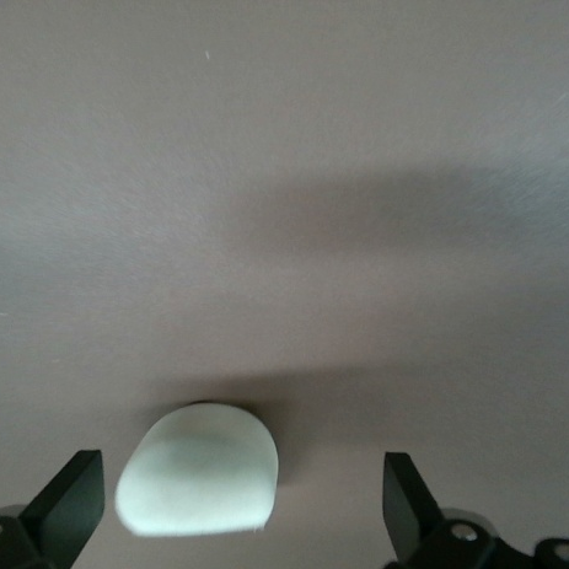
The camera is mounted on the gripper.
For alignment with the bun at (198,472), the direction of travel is left.
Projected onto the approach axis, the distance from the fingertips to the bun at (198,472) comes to 0.8 cm.
